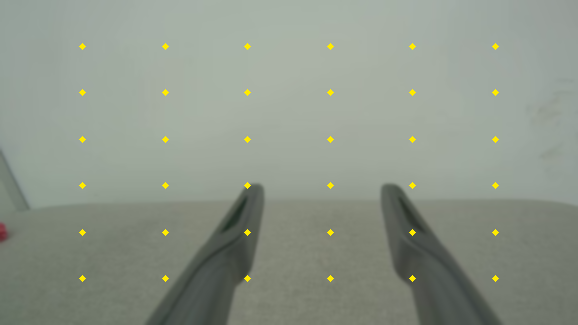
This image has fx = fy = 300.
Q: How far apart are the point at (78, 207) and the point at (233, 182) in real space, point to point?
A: 0.312 metres
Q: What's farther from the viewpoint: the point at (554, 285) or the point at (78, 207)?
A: the point at (78, 207)
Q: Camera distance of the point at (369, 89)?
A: 0.593 metres
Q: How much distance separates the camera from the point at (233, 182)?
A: 0.739 metres
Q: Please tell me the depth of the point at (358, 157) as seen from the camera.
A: 0.643 metres
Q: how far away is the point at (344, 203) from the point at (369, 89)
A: 0.250 metres
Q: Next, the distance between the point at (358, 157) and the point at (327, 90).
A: 0.160 metres
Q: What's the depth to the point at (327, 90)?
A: 0.614 metres
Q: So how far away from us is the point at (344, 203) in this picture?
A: 0.489 metres
